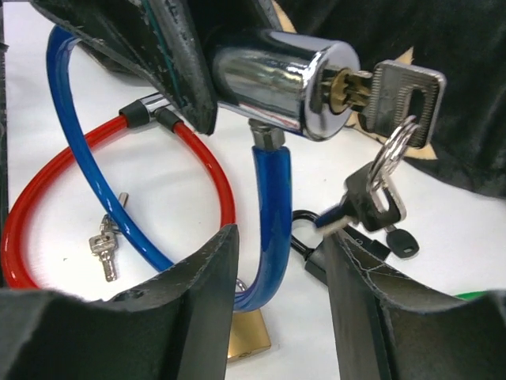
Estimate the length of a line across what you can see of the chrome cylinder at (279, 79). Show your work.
Actual size: about 2.5 cm
Endpoints: (272, 124), (287, 33)
Size in the image = sqrt((287 - 272)^2 + (124 - 33)^2) = 92 px
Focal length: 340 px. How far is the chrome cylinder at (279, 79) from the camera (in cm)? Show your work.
Depth = focal length * actual size / size in the image = 340 * 2.5 / 92 = 9.2 cm
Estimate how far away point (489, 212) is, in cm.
36.4
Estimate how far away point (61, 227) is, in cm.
26.4
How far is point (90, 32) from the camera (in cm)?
11.0
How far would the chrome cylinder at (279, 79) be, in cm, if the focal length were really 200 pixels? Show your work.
Depth = focal length * actual size / size in the image = 200 * 2.5 / 92 = 5.4 cm
